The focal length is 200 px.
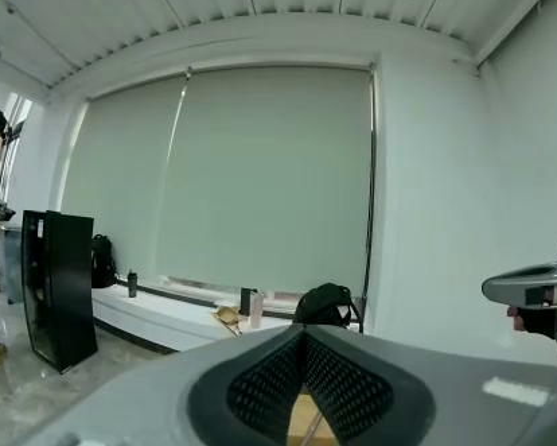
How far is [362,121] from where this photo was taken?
4.780 ft

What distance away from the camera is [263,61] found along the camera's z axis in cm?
158.1

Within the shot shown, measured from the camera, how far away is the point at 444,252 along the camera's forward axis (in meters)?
1.079

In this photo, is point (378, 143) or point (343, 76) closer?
point (378, 143)

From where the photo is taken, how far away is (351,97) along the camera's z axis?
1.482m

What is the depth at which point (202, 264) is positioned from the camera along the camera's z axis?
156.7cm

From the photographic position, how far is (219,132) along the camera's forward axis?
162.8 centimetres

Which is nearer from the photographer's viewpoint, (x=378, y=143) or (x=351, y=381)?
(x=351, y=381)

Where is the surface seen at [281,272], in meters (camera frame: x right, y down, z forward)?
(0.022, 0.366, 1.469)

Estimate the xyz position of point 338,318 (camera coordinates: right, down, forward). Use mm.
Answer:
(372, 609, 1179)

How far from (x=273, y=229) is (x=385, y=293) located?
883 mm

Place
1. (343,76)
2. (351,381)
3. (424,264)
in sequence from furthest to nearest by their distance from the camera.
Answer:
1. (343,76)
2. (424,264)
3. (351,381)

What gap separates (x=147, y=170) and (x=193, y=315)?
1.346 m

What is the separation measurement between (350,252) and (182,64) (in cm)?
234.6

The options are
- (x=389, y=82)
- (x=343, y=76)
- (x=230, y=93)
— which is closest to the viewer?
(x=389, y=82)

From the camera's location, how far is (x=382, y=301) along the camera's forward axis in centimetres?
112.7

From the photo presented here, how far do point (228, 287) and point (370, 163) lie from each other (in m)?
1.465

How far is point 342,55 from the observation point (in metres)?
1.410

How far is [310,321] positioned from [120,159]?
7.508 feet

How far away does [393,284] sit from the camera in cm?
112.4

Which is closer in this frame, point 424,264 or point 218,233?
point 424,264

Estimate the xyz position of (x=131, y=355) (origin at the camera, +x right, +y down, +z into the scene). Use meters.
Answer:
(-1.207, 1.041, 1.288)

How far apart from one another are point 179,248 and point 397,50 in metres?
2.473
